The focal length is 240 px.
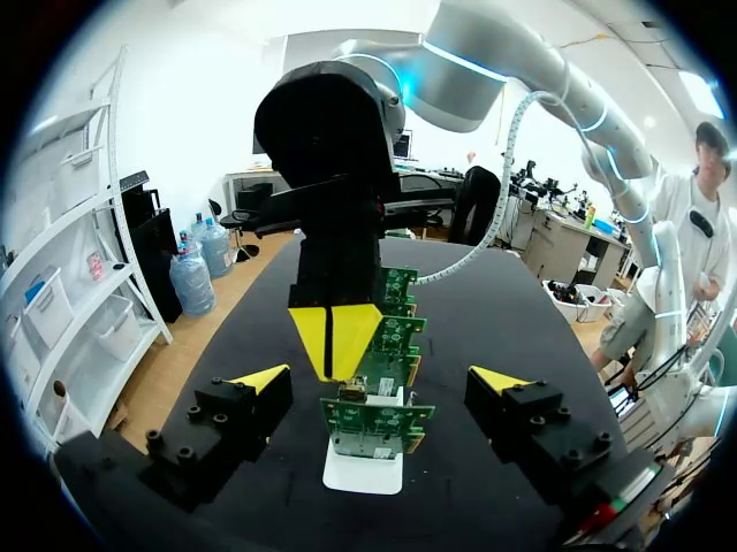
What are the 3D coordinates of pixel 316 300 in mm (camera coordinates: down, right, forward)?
(10, -31, 118)

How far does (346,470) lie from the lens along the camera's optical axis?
0.191m

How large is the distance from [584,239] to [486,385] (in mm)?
2182

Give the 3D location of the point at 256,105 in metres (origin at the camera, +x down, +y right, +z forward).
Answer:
(-2.226, -1.542, 2.165)

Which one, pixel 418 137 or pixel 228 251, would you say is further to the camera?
pixel 418 137

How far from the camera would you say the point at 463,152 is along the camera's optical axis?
240.4 centimetres

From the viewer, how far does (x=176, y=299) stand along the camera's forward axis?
1219 mm

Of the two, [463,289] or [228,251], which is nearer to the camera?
[463,289]

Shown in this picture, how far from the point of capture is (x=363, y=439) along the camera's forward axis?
0.152 metres

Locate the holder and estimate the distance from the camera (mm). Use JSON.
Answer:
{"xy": [358, 469], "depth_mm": 194}

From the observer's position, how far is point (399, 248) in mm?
632

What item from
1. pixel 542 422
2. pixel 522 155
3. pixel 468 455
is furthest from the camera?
pixel 522 155

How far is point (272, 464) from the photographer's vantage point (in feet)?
0.610

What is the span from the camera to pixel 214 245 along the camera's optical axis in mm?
1571

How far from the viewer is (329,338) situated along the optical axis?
11.5 cm

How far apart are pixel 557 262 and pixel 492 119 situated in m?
1.843

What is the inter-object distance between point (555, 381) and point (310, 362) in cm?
38.9

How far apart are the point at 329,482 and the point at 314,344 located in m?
0.185
